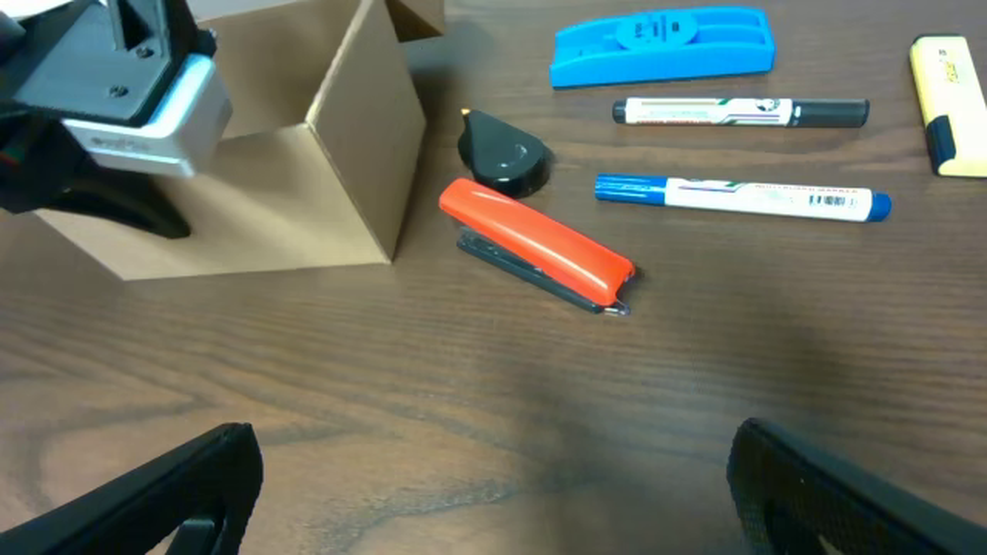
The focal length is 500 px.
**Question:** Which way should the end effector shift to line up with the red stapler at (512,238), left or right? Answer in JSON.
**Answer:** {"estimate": "right"}

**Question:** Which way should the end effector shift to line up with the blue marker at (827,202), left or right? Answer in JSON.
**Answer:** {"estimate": "right"}

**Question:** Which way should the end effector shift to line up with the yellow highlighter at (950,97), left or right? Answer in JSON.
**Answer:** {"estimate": "right"}

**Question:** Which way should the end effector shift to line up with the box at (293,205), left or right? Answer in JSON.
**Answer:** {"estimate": "left"}

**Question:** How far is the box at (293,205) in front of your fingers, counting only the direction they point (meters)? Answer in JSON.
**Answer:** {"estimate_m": 0.173}

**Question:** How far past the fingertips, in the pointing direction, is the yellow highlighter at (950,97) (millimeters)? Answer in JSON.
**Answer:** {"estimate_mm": 211}

